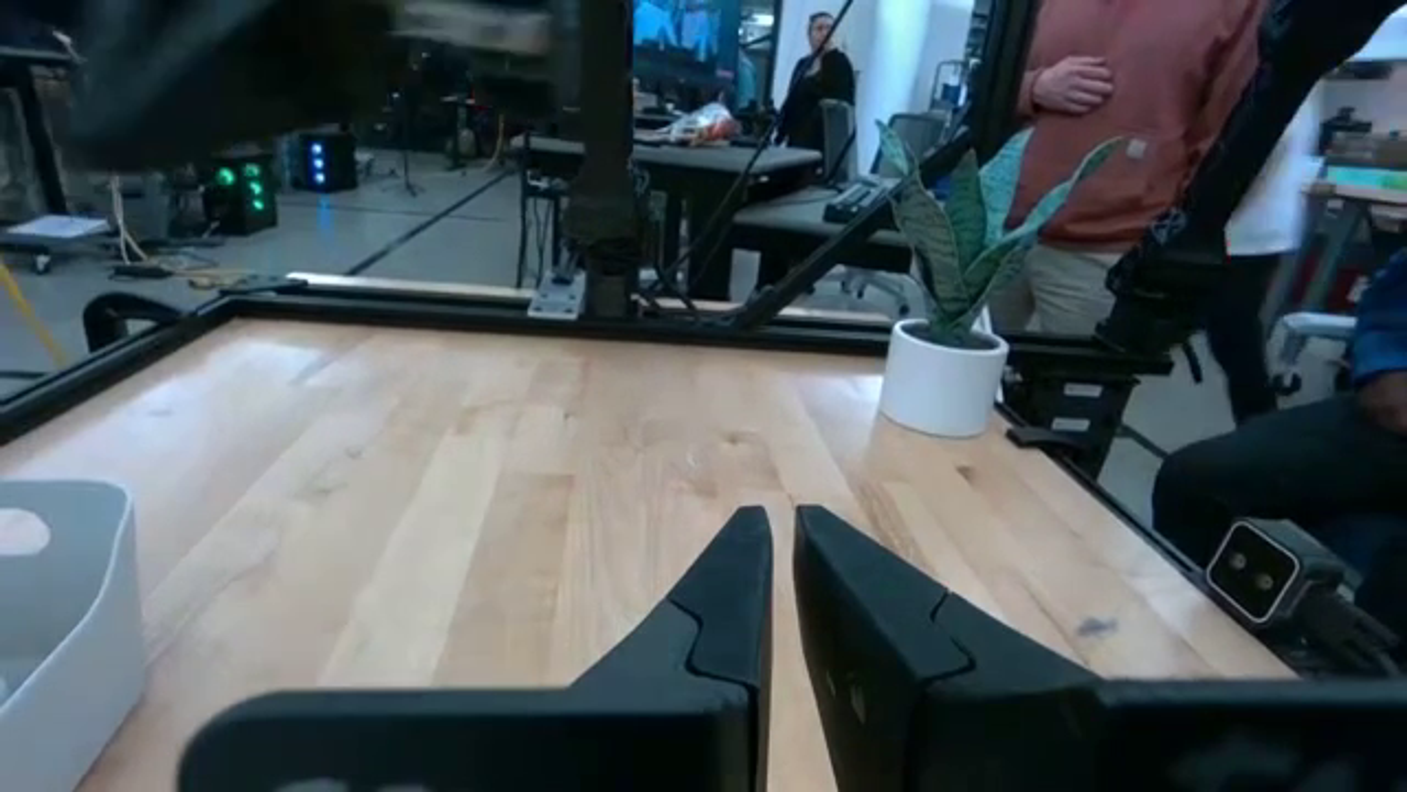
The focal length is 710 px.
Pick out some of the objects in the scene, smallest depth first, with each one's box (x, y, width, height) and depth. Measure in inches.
white plastic bin: [0, 482, 145, 310]; 9.1 in
black camera: [1205, 519, 140, 110]; 15.2 in
potted snake plant: [879, 125, 240, 313]; 23.1 in
black desk: [725, 187, 187, 99]; 48.9 in
black keyboard: [822, 183, 62, 41]; 52.8 in

